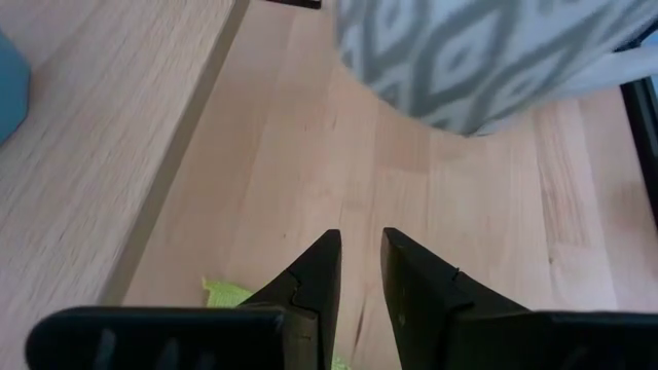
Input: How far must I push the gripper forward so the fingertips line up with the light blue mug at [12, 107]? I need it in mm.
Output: 8mm.
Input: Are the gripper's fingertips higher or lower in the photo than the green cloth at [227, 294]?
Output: Higher.
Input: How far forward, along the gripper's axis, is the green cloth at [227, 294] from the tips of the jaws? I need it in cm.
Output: 8.9cm.
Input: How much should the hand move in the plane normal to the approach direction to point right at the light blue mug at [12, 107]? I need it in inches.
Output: Left 4.3in / up 1.7in.
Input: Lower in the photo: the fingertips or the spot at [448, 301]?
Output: The spot at [448, 301].
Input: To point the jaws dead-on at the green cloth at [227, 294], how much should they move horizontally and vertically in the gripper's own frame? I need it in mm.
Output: Left 81mm / down 89mm.
